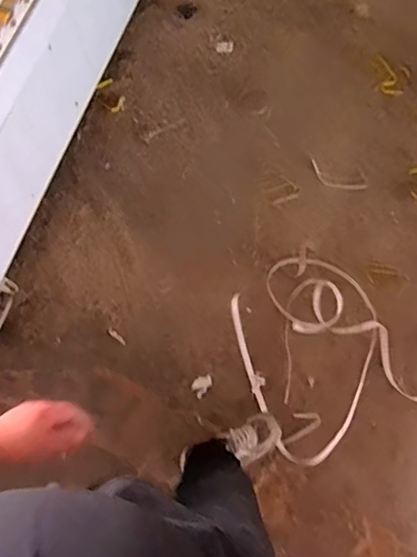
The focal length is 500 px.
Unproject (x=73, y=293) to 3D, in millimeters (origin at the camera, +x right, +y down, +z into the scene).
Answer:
(-427, 47, 1596)

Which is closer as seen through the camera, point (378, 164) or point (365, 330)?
point (365, 330)

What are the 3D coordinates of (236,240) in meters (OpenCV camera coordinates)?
(0.090, -0.121, 1.608)

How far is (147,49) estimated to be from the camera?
1.840 metres

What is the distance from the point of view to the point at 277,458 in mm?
1475

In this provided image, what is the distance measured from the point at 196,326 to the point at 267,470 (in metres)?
0.458

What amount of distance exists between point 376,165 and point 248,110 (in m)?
0.491

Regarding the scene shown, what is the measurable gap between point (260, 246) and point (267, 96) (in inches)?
24.10

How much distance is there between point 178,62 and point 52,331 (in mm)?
1067

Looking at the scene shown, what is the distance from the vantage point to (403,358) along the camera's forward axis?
4.921 feet

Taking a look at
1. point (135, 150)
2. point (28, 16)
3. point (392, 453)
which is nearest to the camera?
point (28, 16)

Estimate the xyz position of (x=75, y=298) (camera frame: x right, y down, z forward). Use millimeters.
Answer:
(-419, 64, 1593)

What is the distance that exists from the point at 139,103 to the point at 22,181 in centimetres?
55.4

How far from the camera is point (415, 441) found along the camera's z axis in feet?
4.650

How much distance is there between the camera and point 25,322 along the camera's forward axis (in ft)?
5.157

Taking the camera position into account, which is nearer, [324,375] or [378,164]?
[324,375]

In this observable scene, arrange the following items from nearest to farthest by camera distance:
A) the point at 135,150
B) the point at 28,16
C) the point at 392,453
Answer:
the point at 28,16 < the point at 392,453 < the point at 135,150

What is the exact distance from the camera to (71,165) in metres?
1.718

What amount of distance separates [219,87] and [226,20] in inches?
11.17

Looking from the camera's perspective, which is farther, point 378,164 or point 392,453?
point 378,164

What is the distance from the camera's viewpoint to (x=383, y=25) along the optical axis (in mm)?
1851

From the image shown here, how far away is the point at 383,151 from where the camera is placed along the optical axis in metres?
1.739

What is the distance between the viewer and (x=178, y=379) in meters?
1.492
